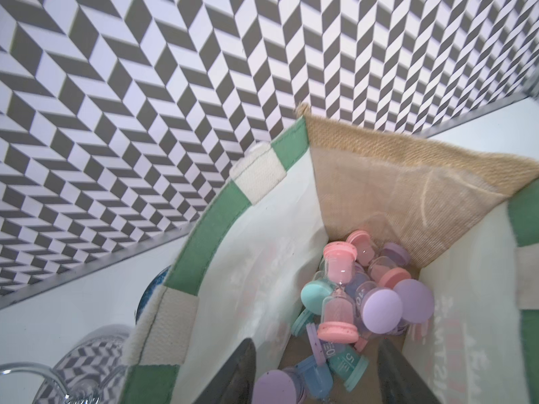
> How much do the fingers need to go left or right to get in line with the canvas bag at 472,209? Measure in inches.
right 5.7 inches
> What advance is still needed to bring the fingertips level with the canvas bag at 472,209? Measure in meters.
0.108 meters
